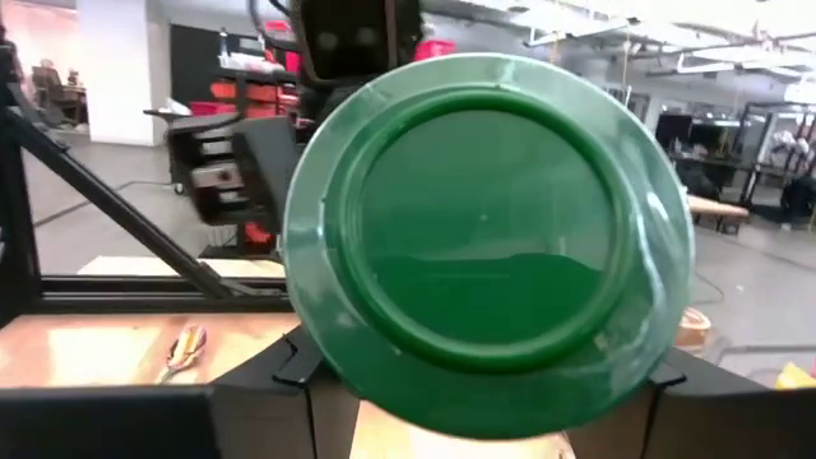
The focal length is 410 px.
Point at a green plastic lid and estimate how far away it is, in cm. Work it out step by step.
Pixel: (486, 297)
Opposite edges: (284, 246), (690, 246)
Size in the image = 690 - 284 = 406 px
Physical size ~ 6.1 cm
Distance from the camera = focal length * physical size / size in the image = 410 * 6.1 / 406 = 6.2 cm
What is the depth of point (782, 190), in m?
4.840
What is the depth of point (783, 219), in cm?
486.8
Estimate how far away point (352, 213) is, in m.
0.061
